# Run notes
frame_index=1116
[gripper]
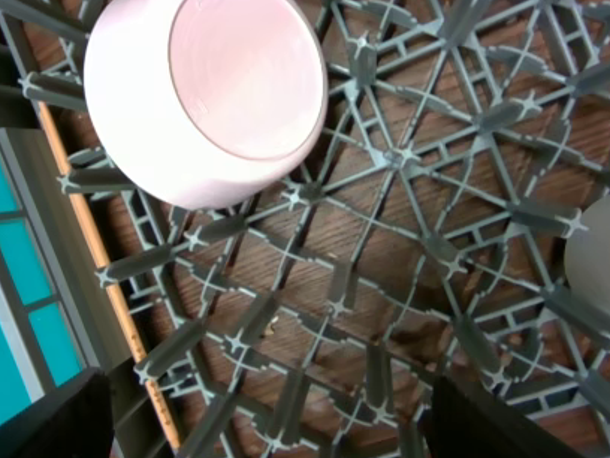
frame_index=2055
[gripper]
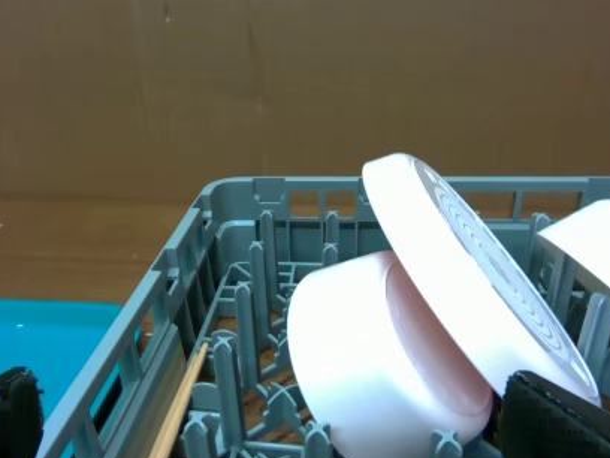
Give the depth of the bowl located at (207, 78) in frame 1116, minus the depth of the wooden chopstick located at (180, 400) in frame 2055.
-10.6 cm
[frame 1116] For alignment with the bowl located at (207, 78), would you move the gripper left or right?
left
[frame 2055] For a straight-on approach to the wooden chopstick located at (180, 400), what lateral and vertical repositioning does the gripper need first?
left by 5.7 cm and down by 16.1 cm
